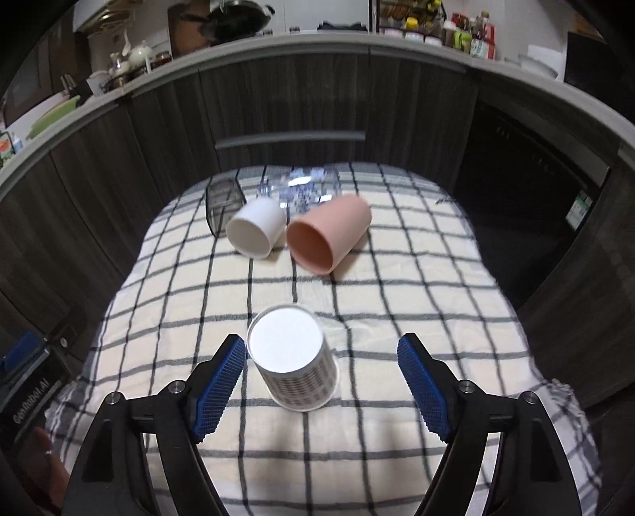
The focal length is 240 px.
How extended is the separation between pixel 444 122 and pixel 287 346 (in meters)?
0.949

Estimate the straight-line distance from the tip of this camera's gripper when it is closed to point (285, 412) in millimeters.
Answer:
120

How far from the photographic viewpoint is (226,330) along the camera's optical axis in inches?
10.05

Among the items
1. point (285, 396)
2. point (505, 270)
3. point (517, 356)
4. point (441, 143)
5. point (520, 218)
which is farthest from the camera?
point (441, 143)

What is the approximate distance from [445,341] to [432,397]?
0.196 m

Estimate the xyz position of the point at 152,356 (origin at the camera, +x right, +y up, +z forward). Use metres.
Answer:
(-0.201, -0.098, 0.228)

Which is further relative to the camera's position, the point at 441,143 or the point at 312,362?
the point at 441,143

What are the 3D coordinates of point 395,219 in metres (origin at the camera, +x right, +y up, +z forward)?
(0.118, 0.086, 0.371)

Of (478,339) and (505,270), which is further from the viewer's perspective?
(505,270)

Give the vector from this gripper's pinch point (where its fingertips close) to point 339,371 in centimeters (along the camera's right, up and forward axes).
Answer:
(1.7, -5.8, 9.5)

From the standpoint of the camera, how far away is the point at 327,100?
0.688 m

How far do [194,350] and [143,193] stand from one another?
1.014 m

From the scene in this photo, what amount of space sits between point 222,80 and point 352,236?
0.803 meters

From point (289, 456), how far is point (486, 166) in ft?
2.965

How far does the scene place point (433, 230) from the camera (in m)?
0.354

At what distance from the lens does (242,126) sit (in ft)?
2.487

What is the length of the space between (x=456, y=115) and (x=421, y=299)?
82.2cm

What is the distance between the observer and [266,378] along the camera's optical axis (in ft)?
0.501

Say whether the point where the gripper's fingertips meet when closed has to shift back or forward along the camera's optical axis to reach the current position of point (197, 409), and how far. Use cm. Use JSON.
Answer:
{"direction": "back", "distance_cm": 6.6}

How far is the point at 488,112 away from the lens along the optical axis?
52.8 centimetres

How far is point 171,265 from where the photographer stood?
320 mm

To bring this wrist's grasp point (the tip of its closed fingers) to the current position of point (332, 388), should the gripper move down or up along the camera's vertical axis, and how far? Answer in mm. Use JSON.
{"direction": "down", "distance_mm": 67}

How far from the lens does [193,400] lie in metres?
0.066

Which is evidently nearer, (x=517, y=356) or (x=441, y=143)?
(x=517, y=356)

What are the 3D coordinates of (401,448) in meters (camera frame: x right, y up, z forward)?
(0.073, -0.158, 0.171)

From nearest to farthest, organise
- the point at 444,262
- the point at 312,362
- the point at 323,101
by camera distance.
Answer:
the point at 312,362, the point at 444,262, the point at 323,101

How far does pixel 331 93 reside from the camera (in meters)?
0.667
